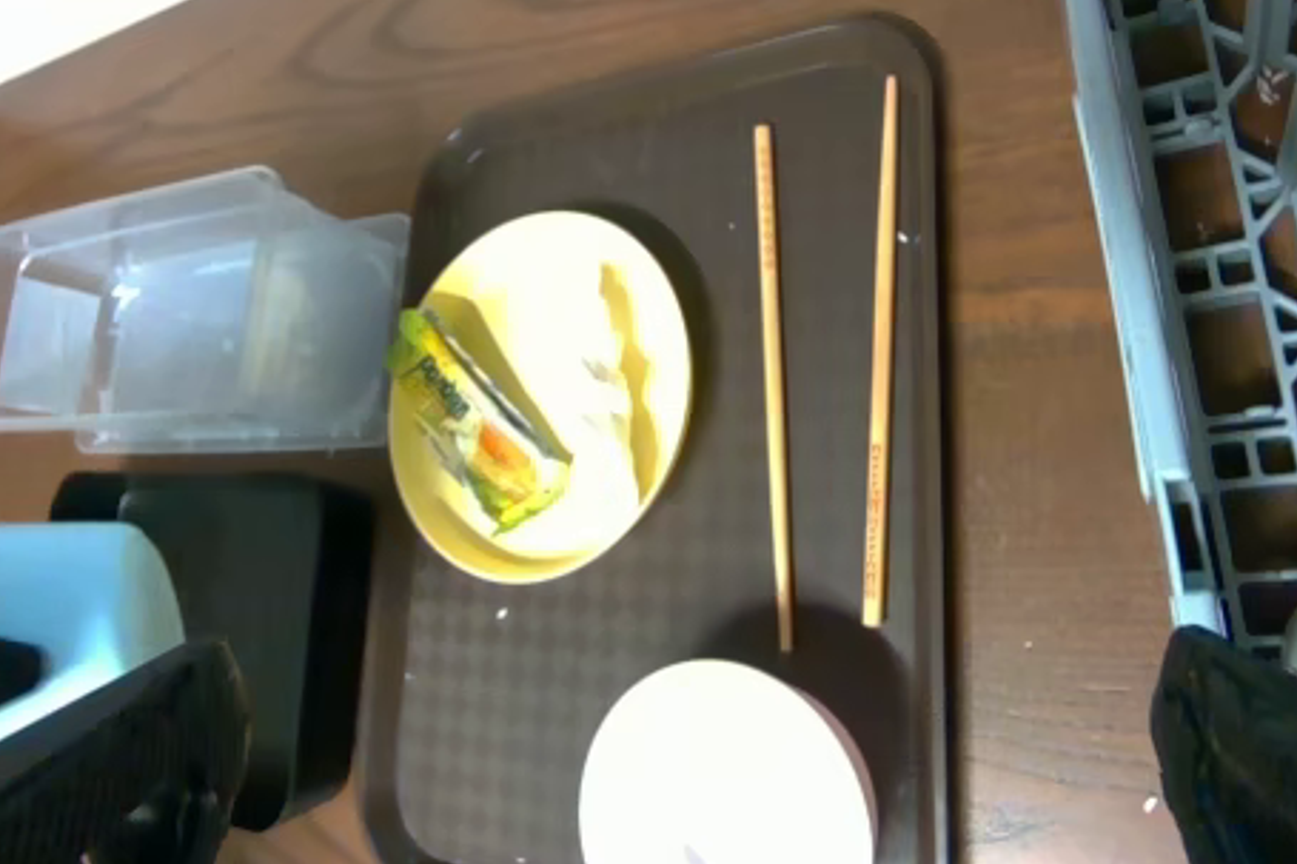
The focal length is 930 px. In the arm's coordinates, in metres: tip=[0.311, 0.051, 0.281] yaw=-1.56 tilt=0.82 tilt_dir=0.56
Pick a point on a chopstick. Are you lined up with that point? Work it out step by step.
Chopstick: at (762, 132)
Spot straight below the gripper: (1070, 641)
Offset right in the image ≈ -0.114 m
Offset up in the image ≈ 0.231 m
Image right, in the arm's axes = (cos(yaw), sin(yaw)) = (cos(-1.56), sin(-1.56)) = (0.011, -1.000)
Image up, in the arm's axes = (-sin(yaw), cos(yaw)) = (1.000, 0.011)
Move = offset right * image right + offset up * image up = -0.114 * (0.011, -1.000) + 0.231 * (1.000, 0.011) = (0.230, 0.117) m
Goal = tip + move = (0.311, 0.051) + (0.230, 0.117) = (0.541, 0.168) m
Length of the move = sqrt(0.230^2 + 0.117^2) = 0.258 m
Lined up (within 0.02 m)? 0.258 >= 0.02, so no
